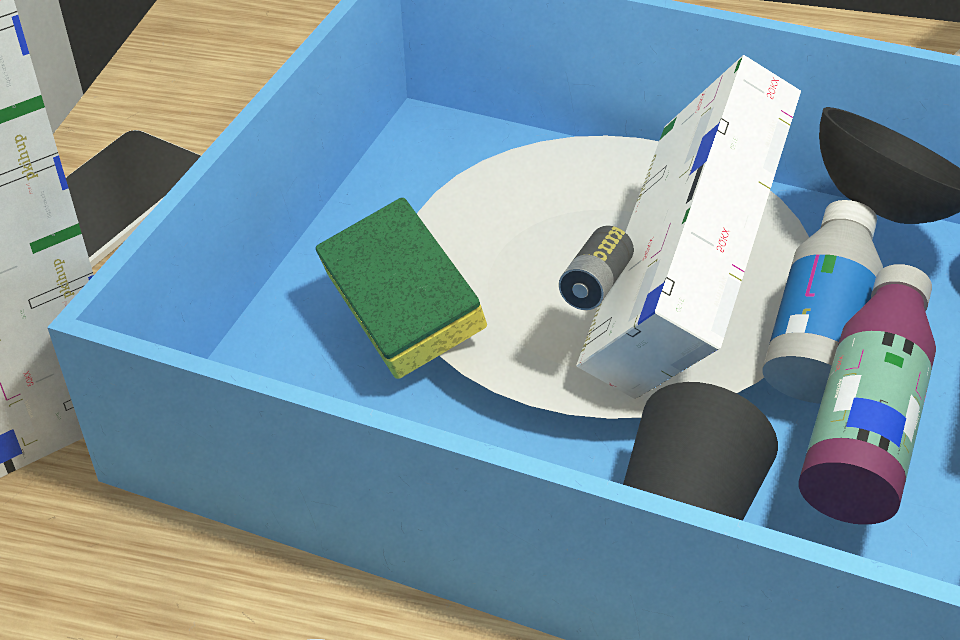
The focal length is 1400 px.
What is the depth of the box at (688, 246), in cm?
79.0
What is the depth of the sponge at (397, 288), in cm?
80.2
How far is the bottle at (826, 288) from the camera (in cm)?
82.0
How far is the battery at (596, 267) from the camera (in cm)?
76.1
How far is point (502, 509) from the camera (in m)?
0.65
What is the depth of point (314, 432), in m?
0.66
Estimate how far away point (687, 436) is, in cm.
69.6
